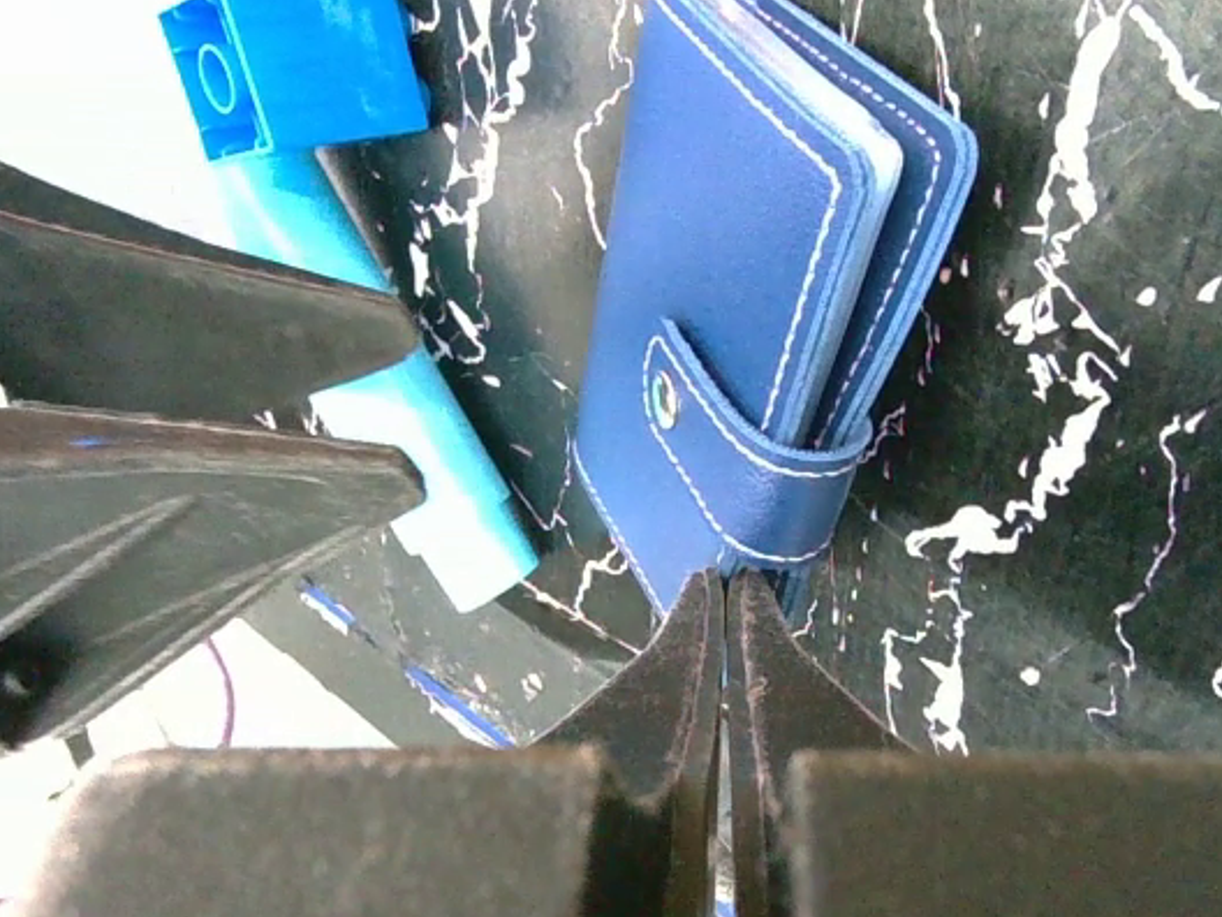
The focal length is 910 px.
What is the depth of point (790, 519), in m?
0.128
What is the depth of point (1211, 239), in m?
0.122
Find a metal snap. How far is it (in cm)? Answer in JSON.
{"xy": [660, 392], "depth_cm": 14.7}
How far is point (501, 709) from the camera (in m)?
0.318
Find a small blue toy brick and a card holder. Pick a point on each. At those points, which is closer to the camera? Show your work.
Small blue toy brick: pixel (297, 63), depth ≈ 18.3 cm
Card holder: pixel (769, 265), depth ≈ 11.7 cm
Compare the depths: 11.7 < 18.3
Closer: card holder
